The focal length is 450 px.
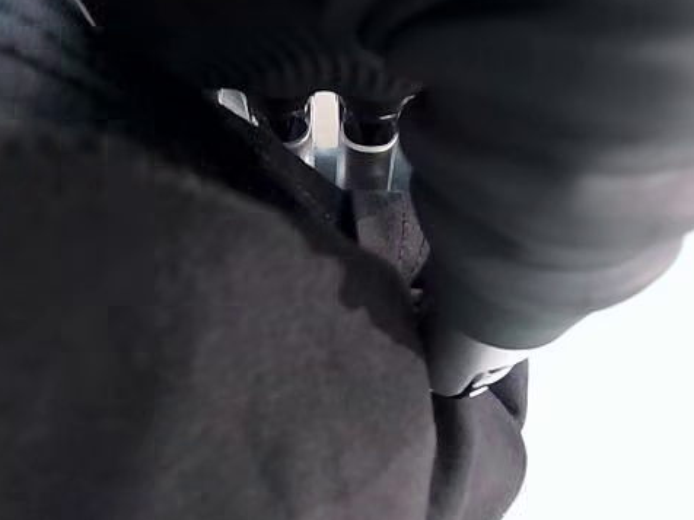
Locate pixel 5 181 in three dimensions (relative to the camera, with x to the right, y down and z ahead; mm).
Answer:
(-51, -12, 71)

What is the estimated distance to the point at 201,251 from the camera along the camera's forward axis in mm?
85

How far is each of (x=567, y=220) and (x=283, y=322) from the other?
2.13 inches

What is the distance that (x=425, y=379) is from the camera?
0.327 feet

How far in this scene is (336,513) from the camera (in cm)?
8.4

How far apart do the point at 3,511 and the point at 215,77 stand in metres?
0.09

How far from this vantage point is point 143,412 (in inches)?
2.90

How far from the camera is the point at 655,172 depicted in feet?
0.20

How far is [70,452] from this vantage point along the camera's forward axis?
0.223ft

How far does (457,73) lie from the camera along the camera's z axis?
0.07m

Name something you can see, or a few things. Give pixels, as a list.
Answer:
- black cloth (166, 415)

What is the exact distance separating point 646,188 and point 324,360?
63mm

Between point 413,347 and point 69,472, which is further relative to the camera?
point 413,347

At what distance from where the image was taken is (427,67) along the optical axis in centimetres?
6.9

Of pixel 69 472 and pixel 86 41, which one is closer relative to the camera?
pixel 69 472

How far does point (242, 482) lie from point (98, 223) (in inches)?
1.99

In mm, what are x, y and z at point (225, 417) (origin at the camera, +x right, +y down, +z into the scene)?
(-22, 29, 81)

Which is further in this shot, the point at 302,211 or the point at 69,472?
the point at 302,211
